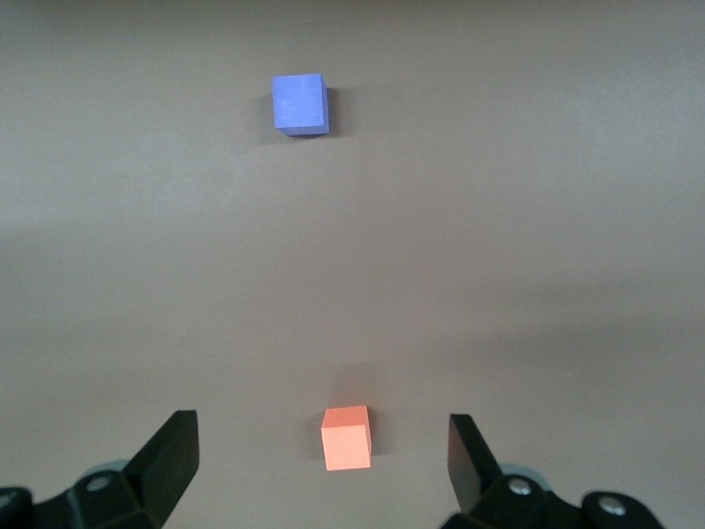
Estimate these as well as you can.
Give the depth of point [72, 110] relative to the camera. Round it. 58cm
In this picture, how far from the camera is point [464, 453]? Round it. 13cm
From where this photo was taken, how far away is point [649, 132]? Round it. 55cm
